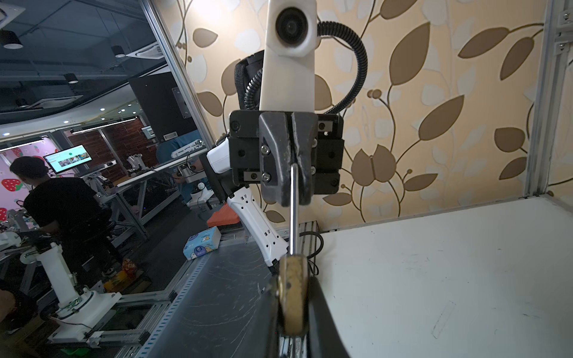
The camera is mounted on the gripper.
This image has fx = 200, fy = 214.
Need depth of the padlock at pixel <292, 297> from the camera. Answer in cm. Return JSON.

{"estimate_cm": 7.5}

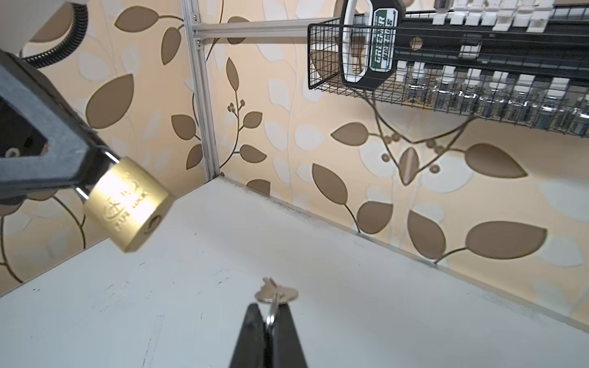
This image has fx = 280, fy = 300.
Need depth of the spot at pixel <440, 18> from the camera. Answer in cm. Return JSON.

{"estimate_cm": 31.5}

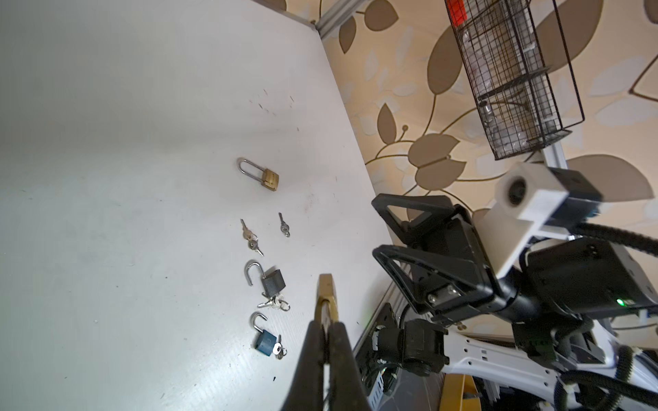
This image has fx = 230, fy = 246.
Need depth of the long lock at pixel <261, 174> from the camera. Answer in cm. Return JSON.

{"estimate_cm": 39.3}

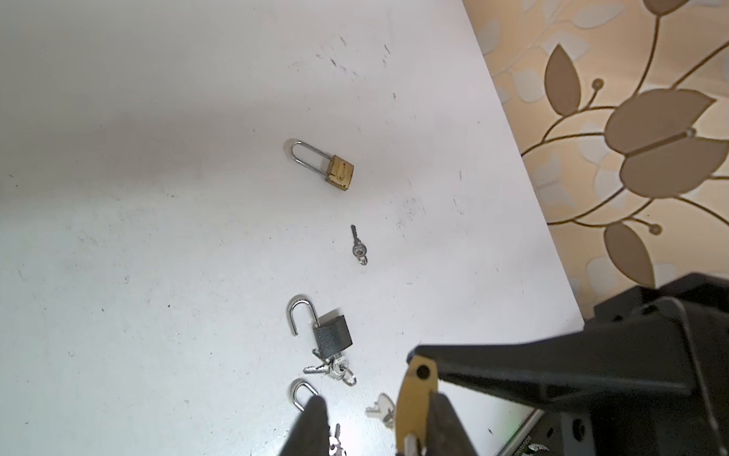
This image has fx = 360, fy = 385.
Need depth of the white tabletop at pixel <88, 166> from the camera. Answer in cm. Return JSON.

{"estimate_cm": 28.6}

